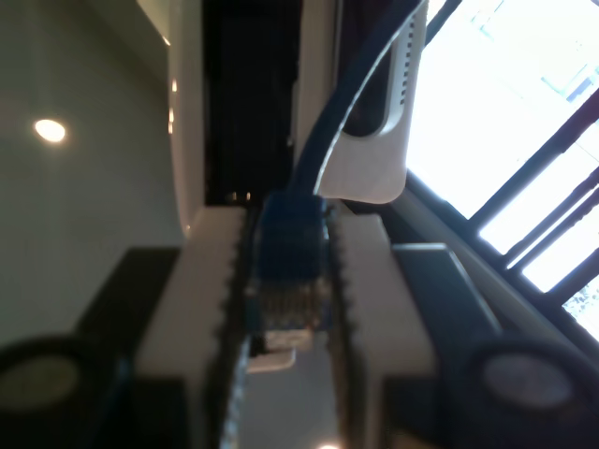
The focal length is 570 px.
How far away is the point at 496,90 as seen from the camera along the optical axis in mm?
2544

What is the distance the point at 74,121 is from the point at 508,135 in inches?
76.24

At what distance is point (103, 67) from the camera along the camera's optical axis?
271.8cm

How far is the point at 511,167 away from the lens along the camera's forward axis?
2.565 meters

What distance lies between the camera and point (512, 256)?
2620 millimetres

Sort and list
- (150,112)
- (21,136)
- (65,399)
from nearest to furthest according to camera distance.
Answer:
(65,399) < (21,136) < (150,112)

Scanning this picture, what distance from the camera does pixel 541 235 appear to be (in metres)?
2.541

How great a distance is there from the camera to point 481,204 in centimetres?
264.8

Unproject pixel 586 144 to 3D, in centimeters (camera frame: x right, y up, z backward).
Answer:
(121.2, 35.1, -241.2)

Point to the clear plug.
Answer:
(285, 313)

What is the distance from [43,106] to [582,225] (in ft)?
7.802

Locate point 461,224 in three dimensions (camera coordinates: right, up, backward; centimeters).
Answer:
(77.8, 2.0, -270.0)

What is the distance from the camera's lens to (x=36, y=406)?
6.2cm

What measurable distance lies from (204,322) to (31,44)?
2.793 meters

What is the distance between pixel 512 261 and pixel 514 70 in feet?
2.781

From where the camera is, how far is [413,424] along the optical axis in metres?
0.070

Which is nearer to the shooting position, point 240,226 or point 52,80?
point 240,226

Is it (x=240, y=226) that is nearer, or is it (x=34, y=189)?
(x=240, y=226)
